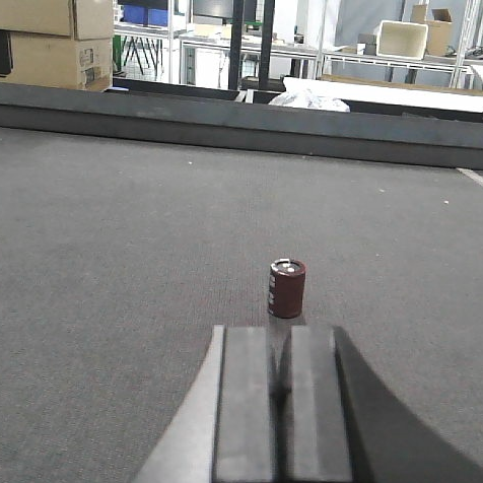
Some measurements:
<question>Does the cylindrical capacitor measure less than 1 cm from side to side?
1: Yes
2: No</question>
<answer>2</answer>
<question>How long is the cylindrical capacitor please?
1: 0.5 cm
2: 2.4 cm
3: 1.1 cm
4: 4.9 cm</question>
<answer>4</answer>
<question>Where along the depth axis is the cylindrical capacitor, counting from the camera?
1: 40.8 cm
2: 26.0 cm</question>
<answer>1</answer>
